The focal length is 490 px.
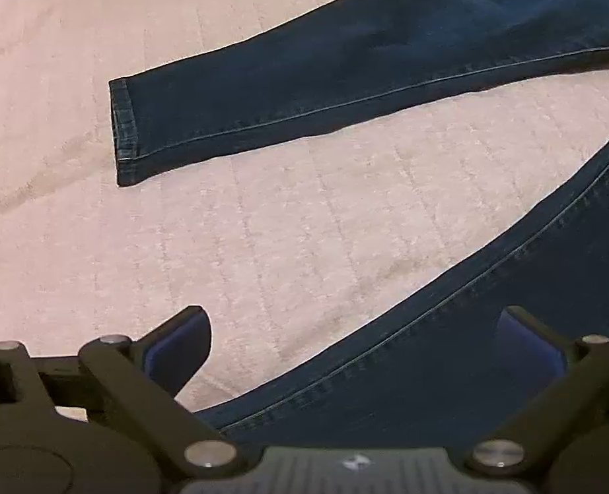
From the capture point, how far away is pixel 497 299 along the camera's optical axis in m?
0.319

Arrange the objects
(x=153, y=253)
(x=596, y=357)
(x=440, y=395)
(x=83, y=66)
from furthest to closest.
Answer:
1. (x=83, y=66)
2. (x=153, y=253)
3. (x=440, y=395)
4. (x=596, y=357)

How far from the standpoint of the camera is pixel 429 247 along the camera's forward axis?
1.206 ft

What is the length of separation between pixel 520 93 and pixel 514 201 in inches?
4.68

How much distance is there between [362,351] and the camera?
32.8 centimetres

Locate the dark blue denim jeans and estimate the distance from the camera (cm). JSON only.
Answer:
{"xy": [600, 251], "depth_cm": 31.6}

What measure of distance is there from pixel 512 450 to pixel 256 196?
37.7cm

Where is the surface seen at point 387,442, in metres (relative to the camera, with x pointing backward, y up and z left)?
(-0.298, -0.128, -0.051)

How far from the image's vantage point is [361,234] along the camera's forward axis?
38.6 cm

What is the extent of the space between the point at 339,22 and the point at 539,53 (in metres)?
0.211

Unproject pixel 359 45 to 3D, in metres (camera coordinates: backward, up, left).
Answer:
(-0.462, 0.202, -0.053)

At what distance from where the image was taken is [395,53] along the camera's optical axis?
45.2 centimetres

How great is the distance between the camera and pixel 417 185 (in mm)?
395

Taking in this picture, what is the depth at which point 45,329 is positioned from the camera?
1.383ft

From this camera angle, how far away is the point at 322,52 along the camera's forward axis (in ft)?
1.534

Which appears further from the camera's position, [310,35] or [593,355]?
[310,35]

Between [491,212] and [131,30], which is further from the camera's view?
[131,30]

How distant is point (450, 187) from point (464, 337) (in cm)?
13.2
